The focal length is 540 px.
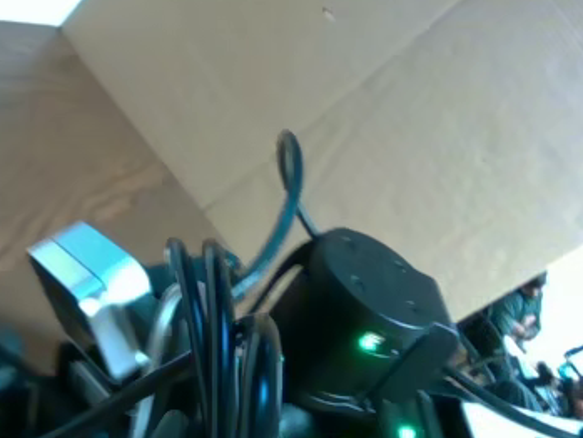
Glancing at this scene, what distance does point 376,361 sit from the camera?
217 millimetres

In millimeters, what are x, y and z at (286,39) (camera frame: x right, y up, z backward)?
(-12, 282, -877)

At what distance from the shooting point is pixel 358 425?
0.242m

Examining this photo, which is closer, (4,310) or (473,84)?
(4,310)

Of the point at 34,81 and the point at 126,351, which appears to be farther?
the point at 34,81

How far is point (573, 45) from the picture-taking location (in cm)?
81.7

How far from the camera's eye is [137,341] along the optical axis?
16.8 cm

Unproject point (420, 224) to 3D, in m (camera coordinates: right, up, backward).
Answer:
(0.203, -0.011, -0.910)

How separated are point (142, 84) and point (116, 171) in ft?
0.655

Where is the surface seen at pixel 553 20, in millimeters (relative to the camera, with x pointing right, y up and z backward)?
(355, 271, -812)

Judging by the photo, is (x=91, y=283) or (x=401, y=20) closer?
(x=91, y=283)

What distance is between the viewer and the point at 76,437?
17.4cm

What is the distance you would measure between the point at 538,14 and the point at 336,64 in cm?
28.0

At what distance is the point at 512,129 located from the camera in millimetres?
856

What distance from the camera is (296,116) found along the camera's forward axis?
900 millimetres

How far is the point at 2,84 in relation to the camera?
70.6 cm

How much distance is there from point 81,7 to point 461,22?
2.026 ft

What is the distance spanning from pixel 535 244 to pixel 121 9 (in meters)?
0.773

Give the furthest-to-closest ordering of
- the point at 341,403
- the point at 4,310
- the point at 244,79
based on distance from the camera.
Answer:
1. the point at 244,79
2. the point at 4,310
3. the point at 341,403

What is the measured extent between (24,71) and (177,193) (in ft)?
1.019

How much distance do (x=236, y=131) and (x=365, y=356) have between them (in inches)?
29.38

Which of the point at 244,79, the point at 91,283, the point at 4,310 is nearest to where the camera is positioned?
the point at 91,283

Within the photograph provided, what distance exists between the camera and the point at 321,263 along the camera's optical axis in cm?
21.4
